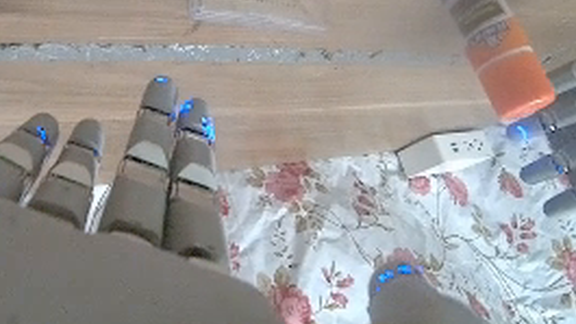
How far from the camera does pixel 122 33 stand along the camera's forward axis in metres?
0.270

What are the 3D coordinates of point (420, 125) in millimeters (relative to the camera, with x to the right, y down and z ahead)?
(175, -51, 745)

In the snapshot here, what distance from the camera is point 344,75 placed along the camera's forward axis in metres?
0.462

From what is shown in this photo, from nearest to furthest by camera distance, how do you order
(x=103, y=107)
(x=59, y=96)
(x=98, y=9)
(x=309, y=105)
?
(x=98, y=9) < (x=59, y=96) < (x=103, y=107) < (x=309, y=105)

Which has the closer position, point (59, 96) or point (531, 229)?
point (59, 96)

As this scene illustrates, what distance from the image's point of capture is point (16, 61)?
255 millimetres

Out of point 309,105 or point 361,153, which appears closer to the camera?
point 309,105

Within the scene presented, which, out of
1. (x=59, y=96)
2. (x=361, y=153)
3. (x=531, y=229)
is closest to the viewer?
(x=59, y=96)

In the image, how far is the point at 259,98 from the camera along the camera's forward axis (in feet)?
1.442

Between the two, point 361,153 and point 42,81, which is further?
point 361,153

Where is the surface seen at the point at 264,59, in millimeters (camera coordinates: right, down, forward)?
(-20, -73, 372)

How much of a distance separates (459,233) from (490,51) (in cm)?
62.3

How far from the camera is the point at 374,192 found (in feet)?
2.589

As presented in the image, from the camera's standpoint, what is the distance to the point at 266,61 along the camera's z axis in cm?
37.7

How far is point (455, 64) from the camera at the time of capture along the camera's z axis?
54.4 centimetres

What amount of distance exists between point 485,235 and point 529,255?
85 millimetres

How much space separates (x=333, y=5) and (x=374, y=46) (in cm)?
9.8

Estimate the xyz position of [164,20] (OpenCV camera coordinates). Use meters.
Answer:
(-0.073, -0.077, 0.274)

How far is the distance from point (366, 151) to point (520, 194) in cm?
34.3

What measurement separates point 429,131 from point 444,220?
14.4cm

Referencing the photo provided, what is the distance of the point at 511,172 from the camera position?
99.0 cm

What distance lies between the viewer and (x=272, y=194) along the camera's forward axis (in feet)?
2.149

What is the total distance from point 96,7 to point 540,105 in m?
0.236
